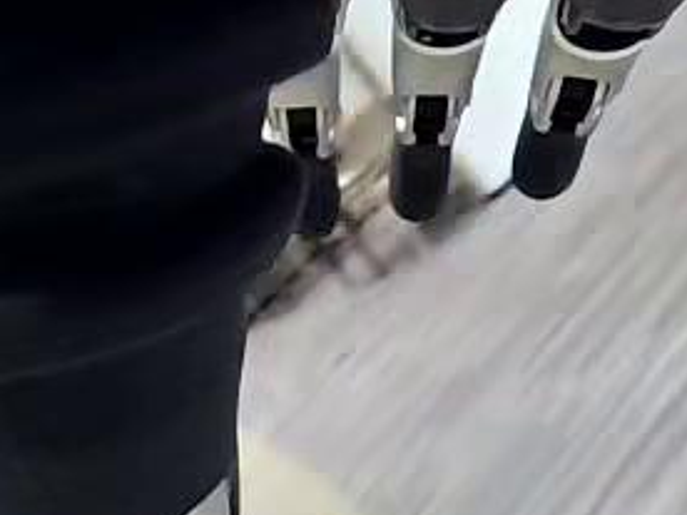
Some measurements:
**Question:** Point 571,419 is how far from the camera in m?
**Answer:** 1.541 meters

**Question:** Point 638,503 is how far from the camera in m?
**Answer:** 1.187 meters

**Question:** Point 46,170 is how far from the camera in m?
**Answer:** 0.050 meters

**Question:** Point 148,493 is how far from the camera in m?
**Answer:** 0.064 meters

